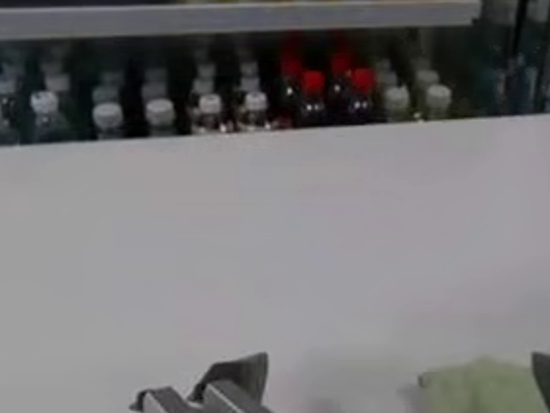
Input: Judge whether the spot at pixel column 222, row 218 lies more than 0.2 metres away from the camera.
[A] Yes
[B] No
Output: A
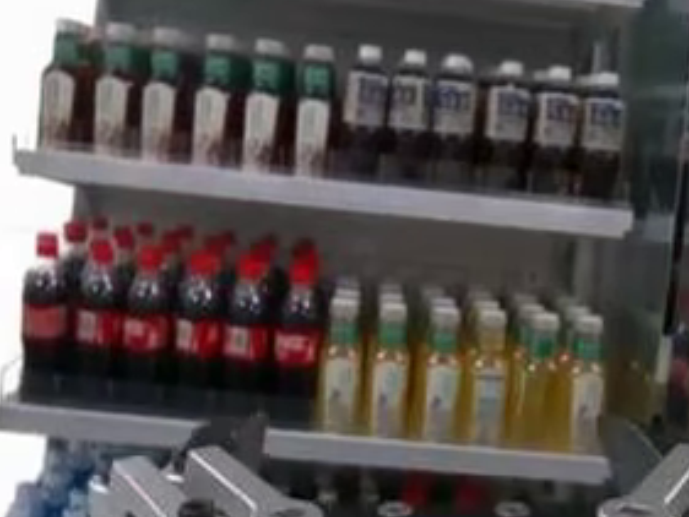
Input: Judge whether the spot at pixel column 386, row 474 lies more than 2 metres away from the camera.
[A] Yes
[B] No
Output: B
